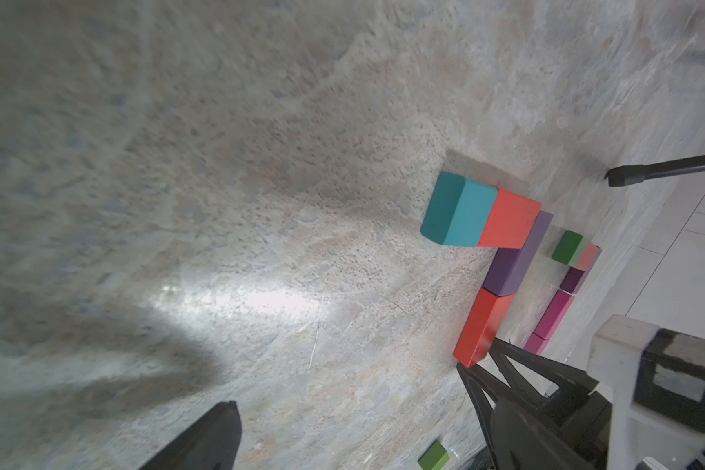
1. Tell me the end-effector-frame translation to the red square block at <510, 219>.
Looks like 3.2 inches to the right, 1.4 inches up and 3.3 inches forward.
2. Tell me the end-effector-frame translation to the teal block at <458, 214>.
Looks like 1.6 inches to the right, 1.9 inches up and 2.1 inches forward.
